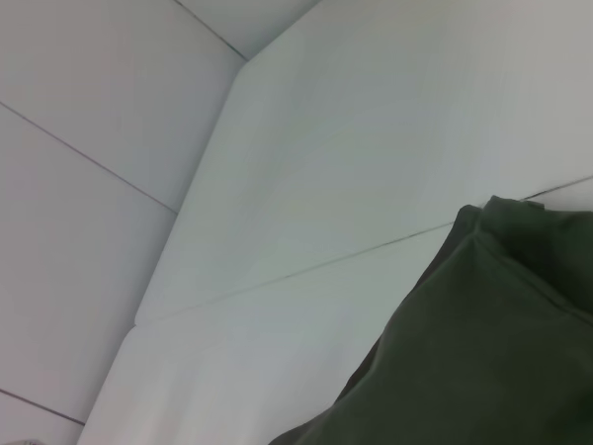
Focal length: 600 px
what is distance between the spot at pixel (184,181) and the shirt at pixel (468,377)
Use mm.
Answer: 790 millimeters
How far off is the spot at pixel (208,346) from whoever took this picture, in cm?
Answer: I'd say 70.4 centimeters.
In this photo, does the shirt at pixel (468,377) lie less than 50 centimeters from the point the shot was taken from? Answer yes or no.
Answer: yes
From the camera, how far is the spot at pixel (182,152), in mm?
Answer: I'd say 1100 millimeters.
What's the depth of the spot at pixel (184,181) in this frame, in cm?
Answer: Maybe 109.0 centimeters.
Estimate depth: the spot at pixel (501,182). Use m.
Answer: Looks like 0.466 meters.
